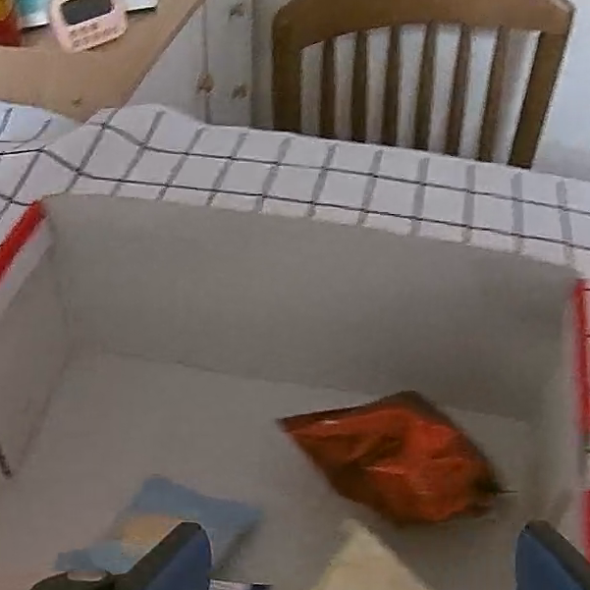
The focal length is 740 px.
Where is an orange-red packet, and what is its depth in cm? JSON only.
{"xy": [393, 459], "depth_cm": 31.8}
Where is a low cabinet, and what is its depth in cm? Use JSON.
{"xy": [177, 32], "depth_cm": 71.1}
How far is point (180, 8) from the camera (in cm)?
73.3
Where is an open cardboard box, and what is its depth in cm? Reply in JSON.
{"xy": [571, 356], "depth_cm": 31.8}
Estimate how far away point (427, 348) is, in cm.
37.8
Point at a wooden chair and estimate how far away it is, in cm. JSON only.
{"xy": [433, 52], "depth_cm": 95.7}
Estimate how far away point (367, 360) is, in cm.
39.0
